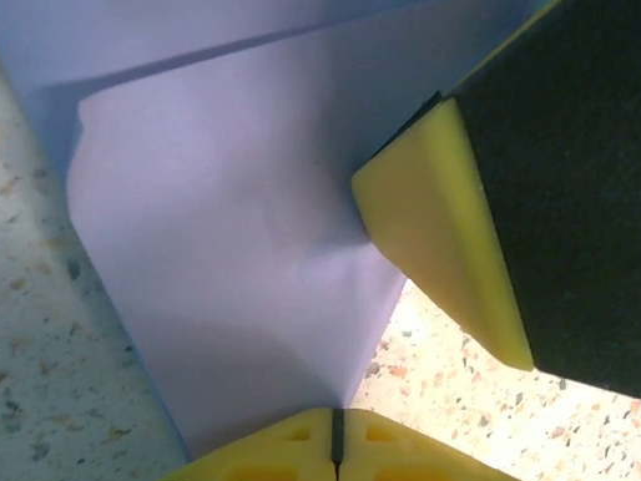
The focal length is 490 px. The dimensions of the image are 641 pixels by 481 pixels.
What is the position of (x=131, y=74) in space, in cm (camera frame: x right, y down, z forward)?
(-2.8, -2.5, 7.4)

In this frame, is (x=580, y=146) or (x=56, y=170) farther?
(x=56, y=170)

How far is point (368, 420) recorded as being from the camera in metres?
0.082

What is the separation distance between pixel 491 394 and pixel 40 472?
8.9 cm

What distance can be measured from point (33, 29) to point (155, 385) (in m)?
0.056

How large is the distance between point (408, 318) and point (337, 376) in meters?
0.019

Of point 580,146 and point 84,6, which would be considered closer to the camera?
point 580,146

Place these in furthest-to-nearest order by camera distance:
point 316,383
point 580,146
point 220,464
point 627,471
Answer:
1. point 627,471
2. point 316,383
3. point 220,464
4. point 580,146

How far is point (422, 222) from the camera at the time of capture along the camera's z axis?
0.213 feet

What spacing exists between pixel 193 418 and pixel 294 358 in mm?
20

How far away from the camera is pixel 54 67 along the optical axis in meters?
0.071

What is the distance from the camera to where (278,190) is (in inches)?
3.26

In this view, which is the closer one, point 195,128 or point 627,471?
point 195,128

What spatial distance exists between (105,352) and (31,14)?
0.166 ft

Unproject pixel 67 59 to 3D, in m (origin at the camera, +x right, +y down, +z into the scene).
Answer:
(-0.036, -0.026, 0.071)

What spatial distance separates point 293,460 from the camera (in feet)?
0.228

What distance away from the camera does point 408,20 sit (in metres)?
0.089

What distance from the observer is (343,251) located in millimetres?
88

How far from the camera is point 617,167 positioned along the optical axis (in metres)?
0.043

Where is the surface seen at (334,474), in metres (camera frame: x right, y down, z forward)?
(0.002, 0.032, 0.065)

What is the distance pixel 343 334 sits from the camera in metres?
0.090

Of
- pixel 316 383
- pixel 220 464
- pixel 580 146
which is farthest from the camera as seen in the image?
pixel 316 383

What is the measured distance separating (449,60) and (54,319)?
8.2 centimetres
